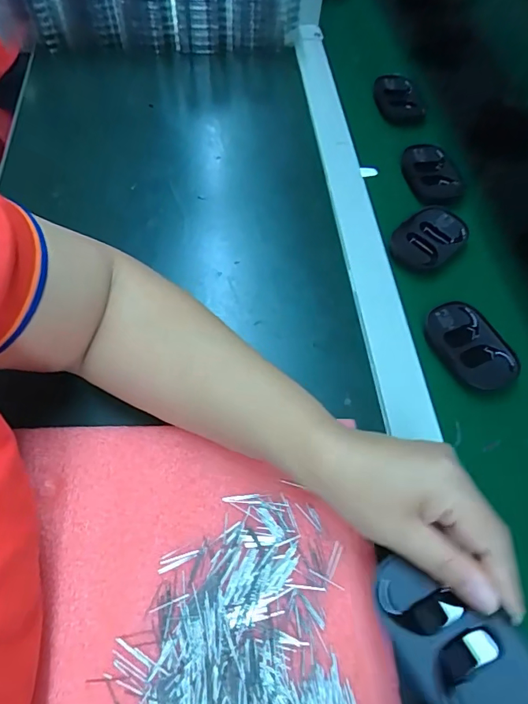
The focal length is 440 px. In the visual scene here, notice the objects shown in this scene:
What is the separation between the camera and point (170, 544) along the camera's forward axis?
0.294 meters

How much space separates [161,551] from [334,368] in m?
0.193

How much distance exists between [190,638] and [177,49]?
2.192 ft

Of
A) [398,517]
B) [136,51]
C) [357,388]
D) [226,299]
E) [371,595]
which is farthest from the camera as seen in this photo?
[136,51]

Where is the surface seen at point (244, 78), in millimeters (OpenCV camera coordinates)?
(-26, -362, 586)

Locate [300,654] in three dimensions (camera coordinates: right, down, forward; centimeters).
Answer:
(2.2, 18.2, 26.6)

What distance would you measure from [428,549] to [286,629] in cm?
10.3

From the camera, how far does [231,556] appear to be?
0.289 meters

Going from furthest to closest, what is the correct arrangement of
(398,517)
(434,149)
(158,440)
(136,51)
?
(136,51), (434,149), (158,440), (398,517)

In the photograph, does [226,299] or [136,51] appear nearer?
[226,299]

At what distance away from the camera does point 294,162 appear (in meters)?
0.487

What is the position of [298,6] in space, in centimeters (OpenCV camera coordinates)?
(4.5, -45.5, 58.3)

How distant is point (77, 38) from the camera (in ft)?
1.885

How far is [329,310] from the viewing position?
1.307 feet

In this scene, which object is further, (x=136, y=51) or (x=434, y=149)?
(x=136, y=51)

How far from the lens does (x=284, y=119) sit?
525 mm

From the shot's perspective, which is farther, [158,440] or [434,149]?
[434,149]

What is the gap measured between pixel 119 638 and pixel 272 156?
1.541 ft

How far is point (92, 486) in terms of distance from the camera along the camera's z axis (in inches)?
12.16

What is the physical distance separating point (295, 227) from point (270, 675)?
1.221 ft

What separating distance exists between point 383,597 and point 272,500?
9.2 cm

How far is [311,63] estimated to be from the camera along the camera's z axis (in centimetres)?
62.9

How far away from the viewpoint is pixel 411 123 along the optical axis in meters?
0.573
